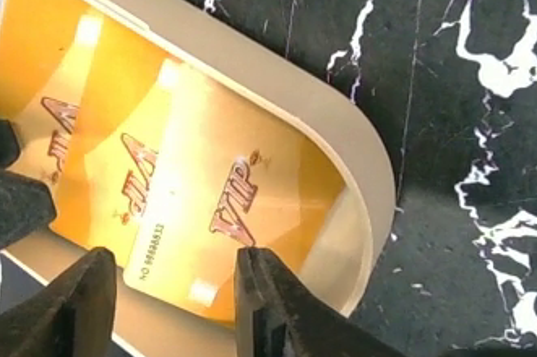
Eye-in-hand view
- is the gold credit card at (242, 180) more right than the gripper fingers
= Yes.
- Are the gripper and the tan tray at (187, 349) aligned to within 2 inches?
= No.
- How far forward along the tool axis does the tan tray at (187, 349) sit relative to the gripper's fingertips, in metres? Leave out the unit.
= 0.012
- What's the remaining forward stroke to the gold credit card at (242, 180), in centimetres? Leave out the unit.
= 4.4
